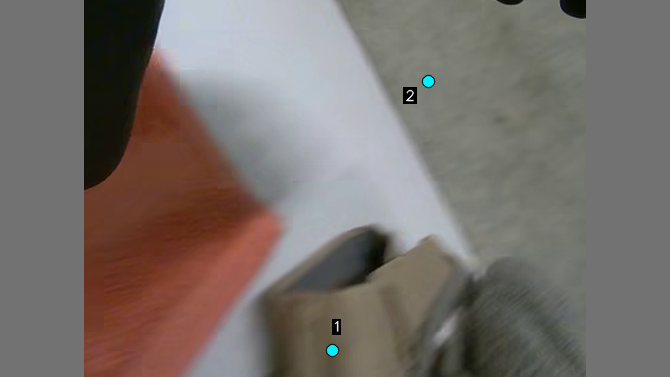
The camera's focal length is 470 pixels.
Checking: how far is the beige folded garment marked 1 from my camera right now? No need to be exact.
0.17 m

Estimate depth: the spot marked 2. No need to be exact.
0.54 m

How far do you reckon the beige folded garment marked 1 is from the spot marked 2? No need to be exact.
0.43 m

